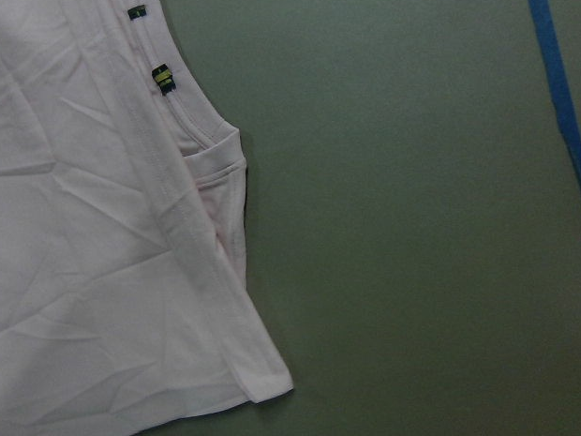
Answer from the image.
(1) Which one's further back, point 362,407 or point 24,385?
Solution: point 24,385
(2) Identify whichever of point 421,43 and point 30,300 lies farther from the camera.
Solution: point 30,300
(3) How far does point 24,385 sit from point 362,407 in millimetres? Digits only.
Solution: 245
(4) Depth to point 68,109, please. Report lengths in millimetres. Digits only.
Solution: 307
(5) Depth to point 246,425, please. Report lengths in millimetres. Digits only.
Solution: 288
